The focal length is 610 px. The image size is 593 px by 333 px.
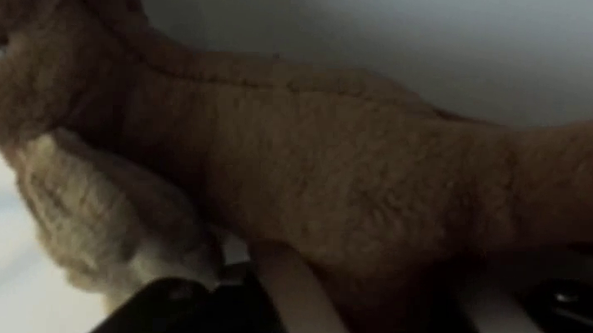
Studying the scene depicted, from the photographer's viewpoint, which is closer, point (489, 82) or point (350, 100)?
point (350, 100)

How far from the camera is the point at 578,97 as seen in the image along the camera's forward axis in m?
0.163

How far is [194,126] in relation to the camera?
0.127 metres

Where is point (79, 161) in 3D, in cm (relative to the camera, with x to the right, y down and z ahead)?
(-4.3, -0.1, 11.7)

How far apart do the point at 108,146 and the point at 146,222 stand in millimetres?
20

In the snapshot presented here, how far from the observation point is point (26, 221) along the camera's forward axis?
185 millimetres

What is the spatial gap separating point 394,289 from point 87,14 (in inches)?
3.25

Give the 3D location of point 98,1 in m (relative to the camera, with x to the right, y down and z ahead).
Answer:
(-0.041, -0.035, 0.124)

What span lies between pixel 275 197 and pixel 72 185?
0.133ft

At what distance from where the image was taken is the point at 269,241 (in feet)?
0.423

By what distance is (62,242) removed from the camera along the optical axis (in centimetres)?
12.0

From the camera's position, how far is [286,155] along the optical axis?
12.3cm

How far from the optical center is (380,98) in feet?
0.412

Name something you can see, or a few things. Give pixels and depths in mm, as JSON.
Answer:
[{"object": "brown plush animal", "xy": [319, 148], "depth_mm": 122}]

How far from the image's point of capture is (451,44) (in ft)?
0.524

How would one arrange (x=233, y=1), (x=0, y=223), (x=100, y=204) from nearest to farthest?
(x=100, y=204) → (x=233, y=1) → (x=0, y=223)

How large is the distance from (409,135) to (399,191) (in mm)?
11

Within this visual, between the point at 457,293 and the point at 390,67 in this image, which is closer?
the point at 457,293
